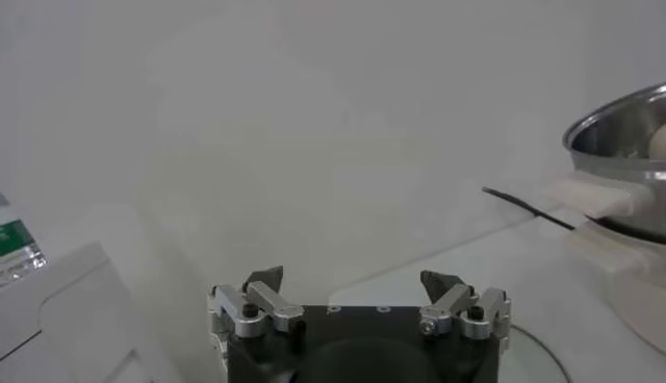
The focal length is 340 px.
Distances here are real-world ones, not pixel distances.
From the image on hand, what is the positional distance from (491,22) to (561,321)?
0.478m

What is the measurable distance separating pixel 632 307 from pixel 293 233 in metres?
0.512

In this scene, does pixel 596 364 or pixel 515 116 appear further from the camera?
pixel 515 116

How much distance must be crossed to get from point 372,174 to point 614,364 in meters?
0.427

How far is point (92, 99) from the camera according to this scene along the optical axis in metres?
0.602

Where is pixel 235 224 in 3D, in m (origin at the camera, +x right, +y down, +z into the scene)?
(-0.195, 0.061, 0.673)

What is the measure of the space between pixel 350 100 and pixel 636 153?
40.9 cm

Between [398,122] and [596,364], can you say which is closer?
[596,364]

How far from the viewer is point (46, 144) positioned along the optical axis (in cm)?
62.4

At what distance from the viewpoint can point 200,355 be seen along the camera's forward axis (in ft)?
2.497

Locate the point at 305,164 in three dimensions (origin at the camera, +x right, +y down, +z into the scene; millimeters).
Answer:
(-55, -52, 641)

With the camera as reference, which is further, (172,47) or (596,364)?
(172,47)

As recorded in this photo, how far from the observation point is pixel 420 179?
25.76 inches

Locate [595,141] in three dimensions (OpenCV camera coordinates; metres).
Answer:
(0.314, -0.062, 0.408)

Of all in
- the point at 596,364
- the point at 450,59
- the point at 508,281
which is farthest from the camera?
the point at 450,59

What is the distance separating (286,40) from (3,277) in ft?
1.733

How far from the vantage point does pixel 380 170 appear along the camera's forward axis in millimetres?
648

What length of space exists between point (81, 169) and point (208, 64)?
1.042 ft

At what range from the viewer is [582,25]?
0.584m

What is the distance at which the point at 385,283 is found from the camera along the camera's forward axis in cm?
66.9

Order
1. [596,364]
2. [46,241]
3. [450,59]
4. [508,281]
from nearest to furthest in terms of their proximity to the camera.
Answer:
[596,364]
[508,281]
[450,59]
[46,241]

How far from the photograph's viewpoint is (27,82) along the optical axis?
59.3 centimetres

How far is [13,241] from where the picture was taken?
46.6cm
